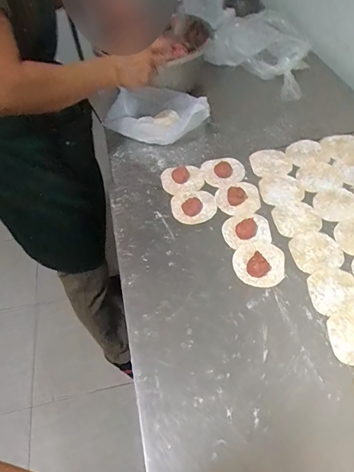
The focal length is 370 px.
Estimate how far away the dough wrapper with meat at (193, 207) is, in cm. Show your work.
Edge pixels: (170, 207), (217, 207)
True size: about 8.5 cm
Size in pixels = 217 - 170 = 47 px
Depth = focal length * true size / size in pixels = 370 * 8.5 / 47 = 66.9 cm
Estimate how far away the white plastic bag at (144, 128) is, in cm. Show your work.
Edge pixels: (111, 105), (201, 124)
True size: about 19.8 cm
Size in pixels = sqrt((201 - 111)^2 + (124 - 105)^2) = 92 px
Depth = focal length * true size / size in pixels = 370 * 19.8 / 92 = 79.6 cm
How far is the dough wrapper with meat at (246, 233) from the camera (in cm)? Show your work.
Edge pixels: (222, 235), (269, 226)
True size: about 8.1 cm
Size in pixels = sqrt((269 - 222)^2 + (235 - 226)^2) = 48 px
Depth = focal length * true size / size in pixels = 370 * 8.1 / 48 = 62.4 cm
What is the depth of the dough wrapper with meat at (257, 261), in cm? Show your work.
Edge pixels: (232, 265), (284, 265)
True size: about 8.2 cm
Size in pixels = 284 - 232 = 52 px
Depth = focal length * true size / size in pixels = 370 * 8.2 / 52 = 58.3 cm
